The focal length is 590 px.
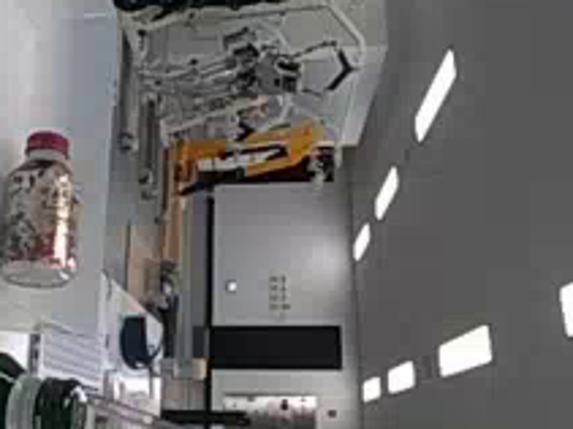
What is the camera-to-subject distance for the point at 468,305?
4.720 metres

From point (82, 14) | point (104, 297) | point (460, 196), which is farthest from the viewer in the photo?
point (460, 196)

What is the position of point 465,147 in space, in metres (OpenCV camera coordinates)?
(1.374, -0.513, 4.896)

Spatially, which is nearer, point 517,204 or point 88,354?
point 88,354

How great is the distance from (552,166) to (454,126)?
1.611m

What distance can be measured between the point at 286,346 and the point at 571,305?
5.433m

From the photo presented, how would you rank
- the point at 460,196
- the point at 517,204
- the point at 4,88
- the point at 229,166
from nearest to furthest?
the point at 4,88
the point at 517,204
the point at 460,196
the point at 229,166

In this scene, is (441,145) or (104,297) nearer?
(104,297)

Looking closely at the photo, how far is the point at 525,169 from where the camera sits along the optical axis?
3938 millimetres

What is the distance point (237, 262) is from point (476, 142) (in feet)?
15.520

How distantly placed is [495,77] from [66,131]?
4.310 metres

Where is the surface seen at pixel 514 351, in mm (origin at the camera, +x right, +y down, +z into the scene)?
(1433, 883, 3956)

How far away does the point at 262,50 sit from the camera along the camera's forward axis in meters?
4.012

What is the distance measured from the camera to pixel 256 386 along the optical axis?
8.262 meters

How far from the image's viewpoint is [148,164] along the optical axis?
4679mm

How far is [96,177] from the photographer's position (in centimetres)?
53.3

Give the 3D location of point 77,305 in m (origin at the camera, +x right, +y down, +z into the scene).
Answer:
(-0.177, 0.077, 0.478)

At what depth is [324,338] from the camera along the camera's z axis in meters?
8.373

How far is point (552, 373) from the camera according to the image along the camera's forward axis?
348.6 centimetres

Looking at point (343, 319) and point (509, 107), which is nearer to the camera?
point (509, 107)

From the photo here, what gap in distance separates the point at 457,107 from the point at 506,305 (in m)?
1.774

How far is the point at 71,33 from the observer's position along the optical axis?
58.4cm

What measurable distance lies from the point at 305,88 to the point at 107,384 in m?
3.457
